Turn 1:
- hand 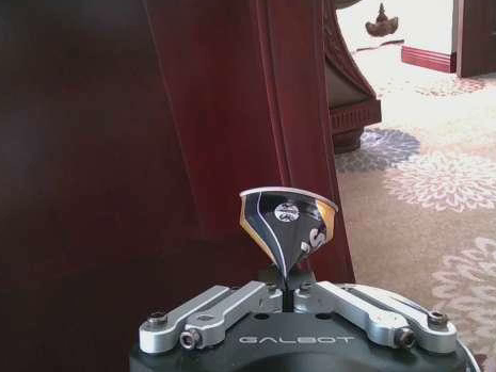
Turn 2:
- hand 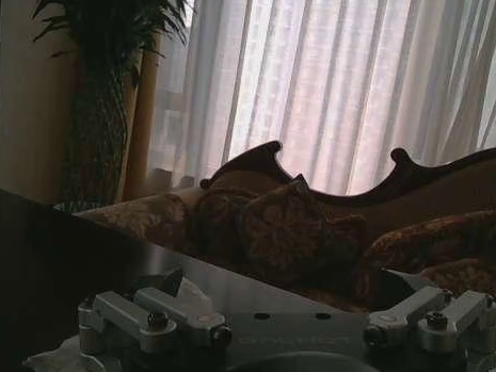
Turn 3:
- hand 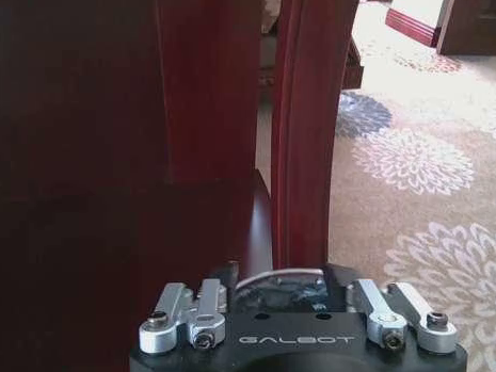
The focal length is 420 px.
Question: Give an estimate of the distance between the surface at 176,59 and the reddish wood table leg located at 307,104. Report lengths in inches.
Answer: 14.9 inches.

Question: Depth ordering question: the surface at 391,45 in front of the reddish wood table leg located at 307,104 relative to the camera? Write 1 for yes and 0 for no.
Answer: 0

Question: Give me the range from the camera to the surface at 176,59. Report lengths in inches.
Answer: 28.9 inches.

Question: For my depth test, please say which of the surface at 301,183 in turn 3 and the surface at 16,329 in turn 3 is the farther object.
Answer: The surface at 16,329 in turn 3.

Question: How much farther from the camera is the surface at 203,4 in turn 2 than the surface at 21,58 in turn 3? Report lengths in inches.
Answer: 77.0 inches.

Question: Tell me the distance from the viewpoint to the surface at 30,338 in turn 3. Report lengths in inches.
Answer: 23.2 inches.

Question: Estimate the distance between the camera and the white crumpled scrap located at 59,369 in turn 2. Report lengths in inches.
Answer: 14.5 inches.

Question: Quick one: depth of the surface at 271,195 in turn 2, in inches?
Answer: 64.1 inches.

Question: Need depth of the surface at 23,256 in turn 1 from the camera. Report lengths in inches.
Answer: 31.4 inches.

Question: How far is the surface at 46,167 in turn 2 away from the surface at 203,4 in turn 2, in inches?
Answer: 59.9 inches.

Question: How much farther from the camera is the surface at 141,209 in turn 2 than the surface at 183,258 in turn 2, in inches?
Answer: 36.2 inches.

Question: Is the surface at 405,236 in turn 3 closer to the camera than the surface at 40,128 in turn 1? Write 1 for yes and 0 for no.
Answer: 0

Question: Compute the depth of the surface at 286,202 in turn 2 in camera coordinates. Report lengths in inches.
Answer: 62.2 inches.

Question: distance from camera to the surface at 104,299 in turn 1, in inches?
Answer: 30.3 inches.

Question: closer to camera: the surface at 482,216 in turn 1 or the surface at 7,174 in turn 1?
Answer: The surface at 7,174 in turn 1.

